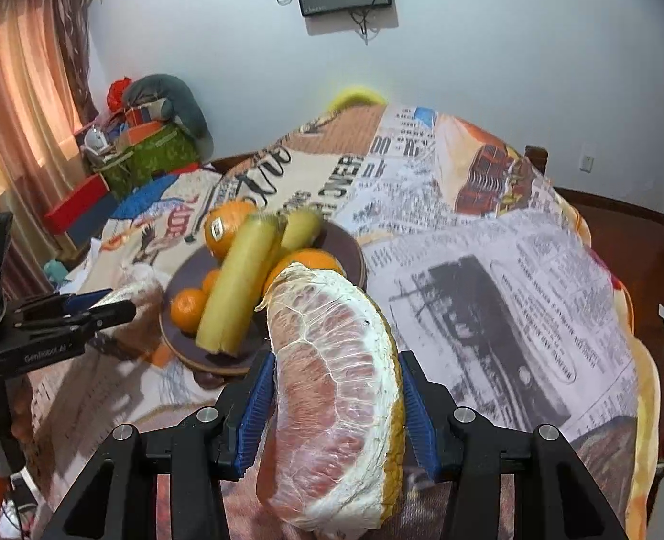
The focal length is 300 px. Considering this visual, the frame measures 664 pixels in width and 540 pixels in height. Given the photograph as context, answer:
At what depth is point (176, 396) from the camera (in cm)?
19.0

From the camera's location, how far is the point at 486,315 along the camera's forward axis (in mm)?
207

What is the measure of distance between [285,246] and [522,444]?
0.749ft

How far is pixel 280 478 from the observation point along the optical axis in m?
0.08

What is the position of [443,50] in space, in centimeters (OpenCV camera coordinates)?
(49.1, -98.5, 97.6)

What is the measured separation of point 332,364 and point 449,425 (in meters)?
0.05

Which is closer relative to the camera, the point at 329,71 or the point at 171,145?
the point at 329,71

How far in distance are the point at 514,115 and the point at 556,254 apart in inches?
50.63

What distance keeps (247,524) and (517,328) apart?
23.5cm

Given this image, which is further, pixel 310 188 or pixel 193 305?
pixel 310 188

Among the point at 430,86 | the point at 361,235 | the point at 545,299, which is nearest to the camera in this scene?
the point at 545,299

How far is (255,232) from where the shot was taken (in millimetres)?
205

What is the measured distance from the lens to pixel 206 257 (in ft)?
0.99

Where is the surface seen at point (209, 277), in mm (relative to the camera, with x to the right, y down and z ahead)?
(-109, 6, 249)

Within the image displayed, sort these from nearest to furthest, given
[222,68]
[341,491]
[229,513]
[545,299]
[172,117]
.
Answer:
[341,491], [229,513], [545,299], [222,68], [172,117]

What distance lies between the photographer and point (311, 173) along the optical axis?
0.46 metres

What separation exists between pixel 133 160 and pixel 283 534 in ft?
5.44

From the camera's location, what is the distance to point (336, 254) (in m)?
0.26

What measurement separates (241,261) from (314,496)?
0.522ft

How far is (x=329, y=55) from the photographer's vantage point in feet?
3.67

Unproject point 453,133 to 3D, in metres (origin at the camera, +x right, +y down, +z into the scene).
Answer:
(0.231, -0.265, 0.492)

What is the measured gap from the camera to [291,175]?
467mm

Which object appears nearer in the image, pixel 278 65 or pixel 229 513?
pixel 229 513
